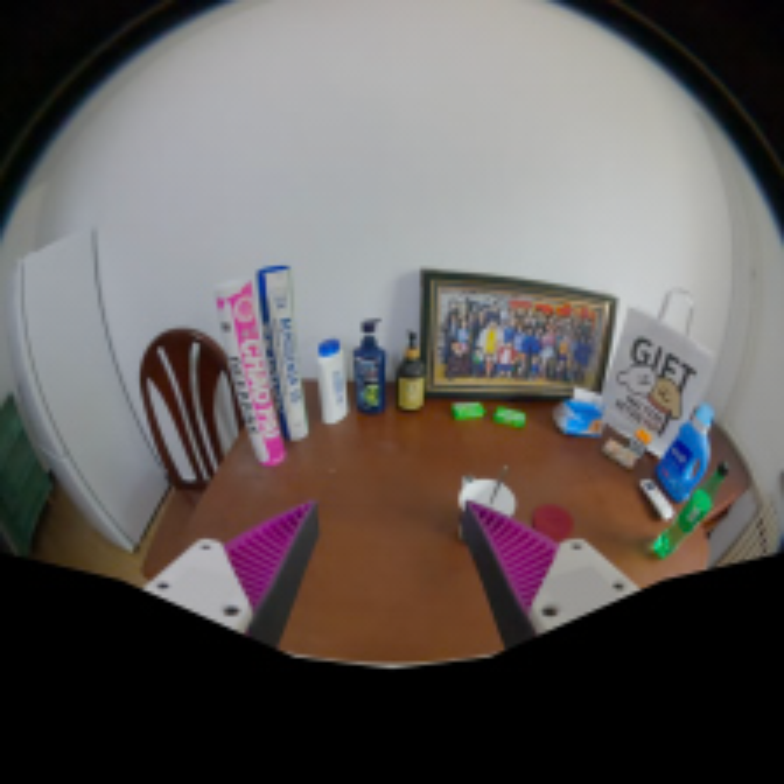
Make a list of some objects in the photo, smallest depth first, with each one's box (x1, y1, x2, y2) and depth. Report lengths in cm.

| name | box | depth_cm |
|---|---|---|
| pink and white tube | [217, 280, 287, 466] | 44.1 |
| red round coaster | [532, 504, 574, 542] | 49.5 |
| blue and white tube | [256, 266, 308, 441] | 52.0 |
| white bottle with blue cap | [318, 340, 346, 424] | 68.3 |
| dark blue pump bottle | [354, 318, 385, 413] | 72.2 |
| green small box | [494, 406, 525, 427] | 77.1 |
| brown wooden chair | [140, 329, 242, 490] | 78.3 |
| green small box | [452, 402, 486, 420] | 78.9 |
| framed group photo | [420, 270, 616, 399] | 80.7 |

